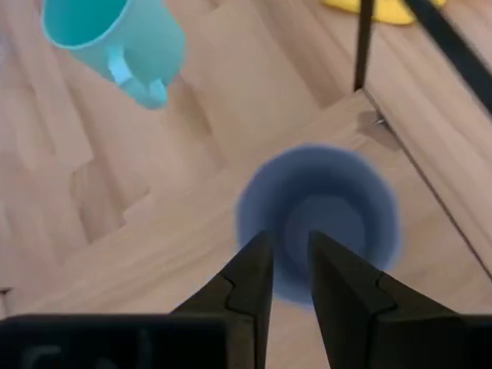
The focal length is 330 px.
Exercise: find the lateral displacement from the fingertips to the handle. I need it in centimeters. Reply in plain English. I'd say 10.8 cm to the left.
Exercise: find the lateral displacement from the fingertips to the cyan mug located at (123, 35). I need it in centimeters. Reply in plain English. I'd say 11.6 cm to the left.
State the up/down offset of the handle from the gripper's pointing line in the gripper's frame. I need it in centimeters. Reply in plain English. A correction of 3.0 cm up.
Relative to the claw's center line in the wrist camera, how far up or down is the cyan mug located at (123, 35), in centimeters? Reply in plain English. Just 7.5 cm up.
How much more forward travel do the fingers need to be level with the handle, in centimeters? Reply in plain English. About 19.3 cm.
